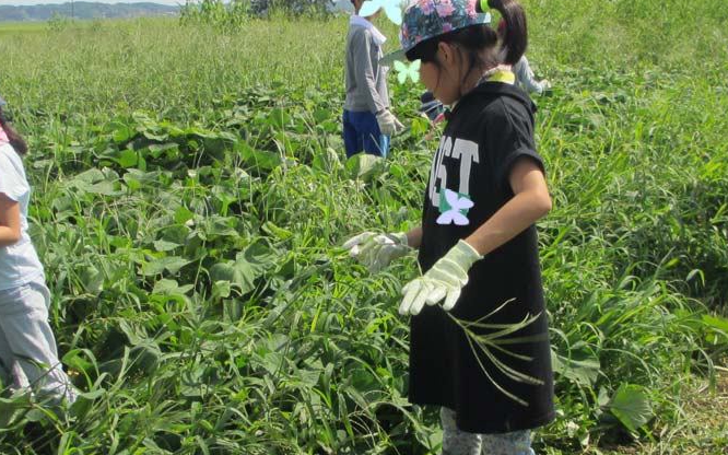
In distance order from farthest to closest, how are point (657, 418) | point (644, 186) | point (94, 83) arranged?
1. point (94, 83)
2. point (644, 186)
3. point (657, 418)

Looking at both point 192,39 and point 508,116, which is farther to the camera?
point 192,39

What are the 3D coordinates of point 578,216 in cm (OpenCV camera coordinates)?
(99, -5, 395)

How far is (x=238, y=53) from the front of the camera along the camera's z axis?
7.41 metres

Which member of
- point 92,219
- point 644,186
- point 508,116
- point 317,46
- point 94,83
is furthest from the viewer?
point 317,46

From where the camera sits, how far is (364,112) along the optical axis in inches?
189

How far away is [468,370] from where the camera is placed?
78.6 inches

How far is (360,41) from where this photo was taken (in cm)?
469

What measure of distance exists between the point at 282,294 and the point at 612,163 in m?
2.25

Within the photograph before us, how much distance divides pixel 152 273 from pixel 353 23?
228cm

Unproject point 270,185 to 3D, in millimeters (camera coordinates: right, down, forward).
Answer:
(-414, -186, 3900)

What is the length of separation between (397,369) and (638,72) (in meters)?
6.36

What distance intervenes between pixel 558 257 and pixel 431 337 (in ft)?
4.78

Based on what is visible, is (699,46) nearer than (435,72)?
No

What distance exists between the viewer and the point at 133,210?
3751mm

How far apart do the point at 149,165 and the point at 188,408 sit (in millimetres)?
2548

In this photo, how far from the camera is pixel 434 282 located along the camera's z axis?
1.76 m

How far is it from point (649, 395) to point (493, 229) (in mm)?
1448

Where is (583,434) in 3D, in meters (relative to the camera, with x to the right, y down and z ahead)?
(0.73, 0.69, 2.85)

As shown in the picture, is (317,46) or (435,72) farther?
(317,46)

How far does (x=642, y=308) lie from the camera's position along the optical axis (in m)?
3.21

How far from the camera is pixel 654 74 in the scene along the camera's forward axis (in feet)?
25.6

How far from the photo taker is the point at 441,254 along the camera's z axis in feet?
6.81
